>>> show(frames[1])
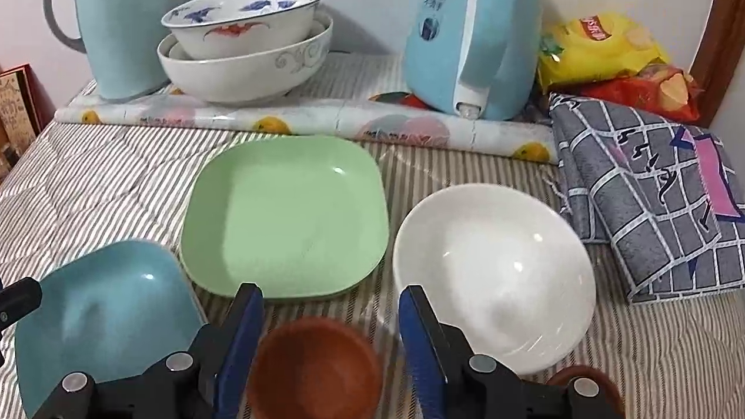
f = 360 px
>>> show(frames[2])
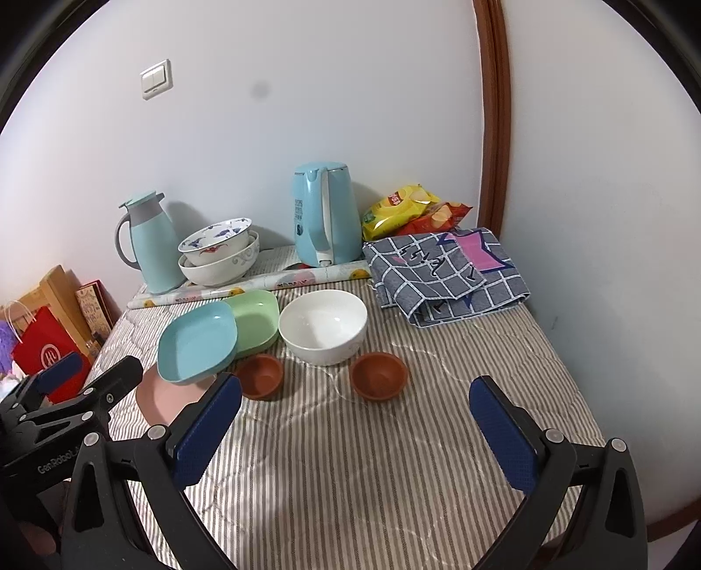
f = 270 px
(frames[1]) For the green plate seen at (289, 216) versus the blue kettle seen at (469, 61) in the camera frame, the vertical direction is down.
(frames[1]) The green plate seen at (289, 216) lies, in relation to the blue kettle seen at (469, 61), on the left side of it in the image.
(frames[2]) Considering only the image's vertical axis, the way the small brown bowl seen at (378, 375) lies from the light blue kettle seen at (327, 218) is down.
